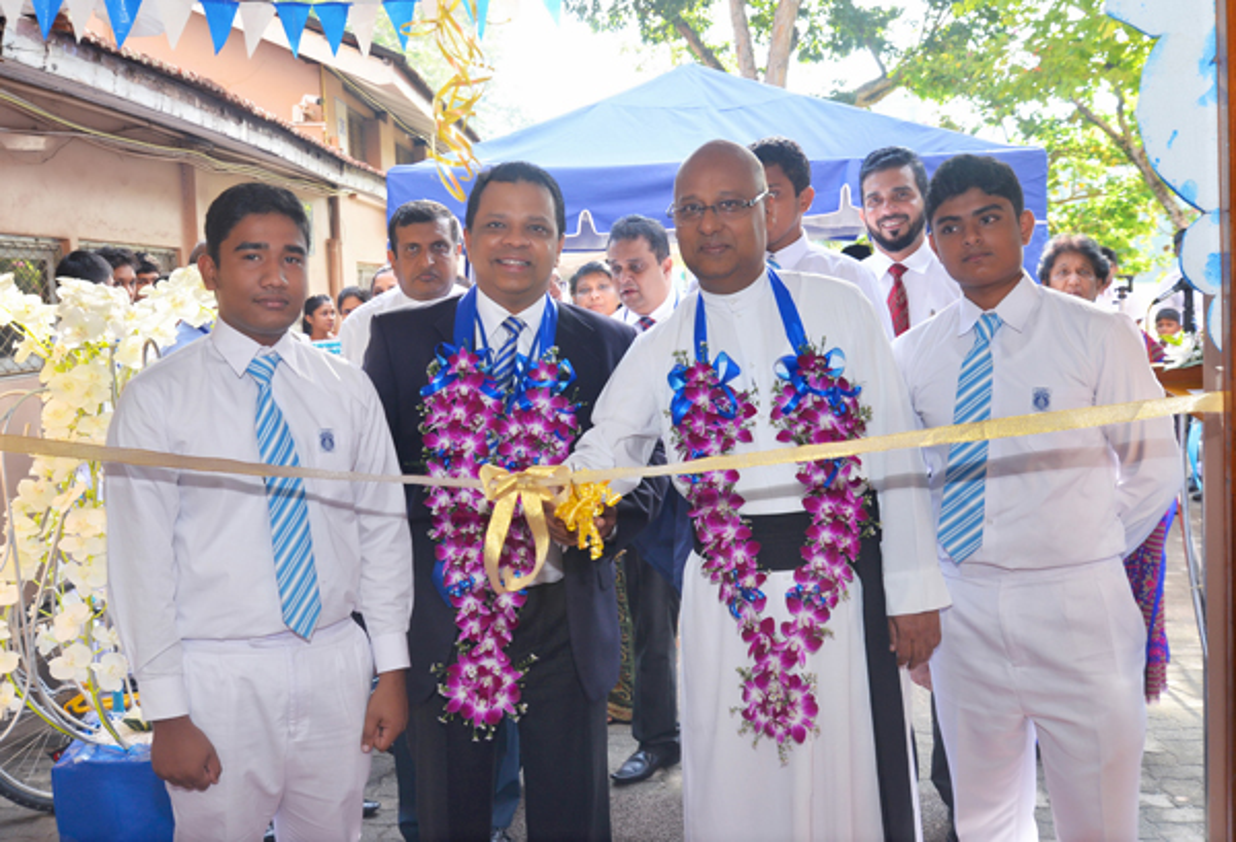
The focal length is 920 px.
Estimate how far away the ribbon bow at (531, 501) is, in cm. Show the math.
Edges: (500, 467), (500, 594)
True size ≈ 29.1 cm
Size in the image = 594 - 467 = 127 px
Depth = focal length * true size / size in the image = 920 * 29.1 / 127 = 210.8 cm
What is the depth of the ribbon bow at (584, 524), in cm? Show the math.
Edges: (602, 481), (580, 548)
True size ≈ 16.2 cm
Size in the image = sqrt((602 - 580)^2 + (548 - 481)^2) = 71 px
Depth = focal length * true size / size in the image = 920 * 16.2 / 71 = 209.9 cm
